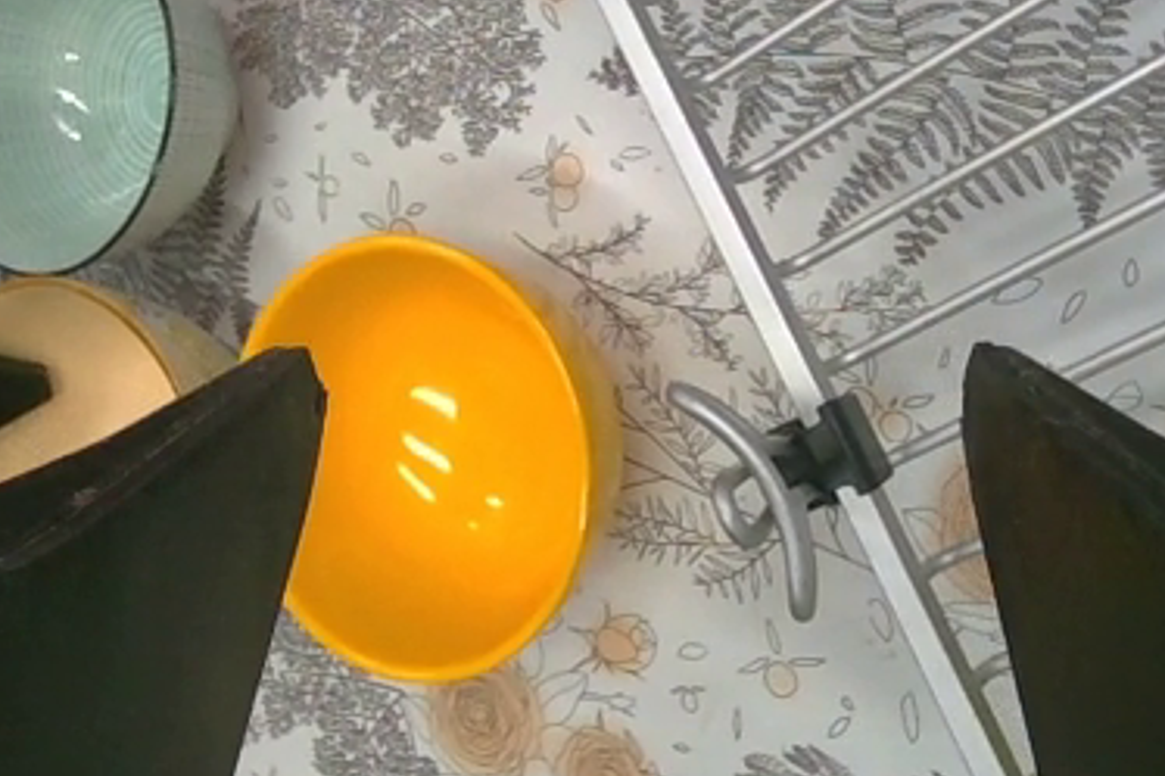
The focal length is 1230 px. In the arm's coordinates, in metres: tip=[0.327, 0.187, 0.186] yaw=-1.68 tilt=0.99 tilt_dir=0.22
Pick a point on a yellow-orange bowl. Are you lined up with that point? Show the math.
Yellow-orange bowl: at (471, 425)
Going straight down, the gripper lands at: (937, 322)
Offset right in the image ≈ -0.130 m
Offset up in the image ≈ -0.031 m
Image right, in the arm's axes = (cos(yaw), sin(yaw)) = (cos(-1.68), sin(-1.68)) = (-0.109, -0.994)
Image up, in the arm's axes = (-sin(yaw), cos(yaw)) = (0.994, -0.109)
Move = offset right × image right + offset up × image up = -0.130 × (-0.109, -0.994) + (-0.031) × (0.994, -0.109) = (-0.017, 0.133) m
New position = tip + move = (0.327, 0.187) + (-0.017, 0.133) = (0.310, 0.320) m
Length of the move = √((-0.017)² + 0.133²) = 0.134 m
Lined up (within 0.02 m)? 0.134 ≥ 0.02, so no
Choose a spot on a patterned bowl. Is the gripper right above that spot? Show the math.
Patterned bowl: at (76, 67)
Going straight down, the gripper lands at: (937, 322)
Offset right in the image ≈ -0.278 m
Offset up in the image ≈ 0.078 m
Image right, in the arm's axes = (cos(yaw), sin(yaw)) = (cos(-1.68), sin(-1.68)) = (-0.109, -0.994)
Image up, in the arm's axes = (-sin(yaw), cos(yaw)) = (0.994, -0.109)
Move = offset right × image right + offset up × image up = -0.278 × (-0.109, -0.994) + 0.078 × (0.994, -0.109) = (0.108, 0.268) m
New position = tip + move = (0.327, 0.187) + (0.108, 0.268) = (0.435, 0.455) m
Length of the move = √(0.108² + 0.268²) = 0.289 m
Lined up (within 0.02 m)? 0.289 ≥ 0.02, so no
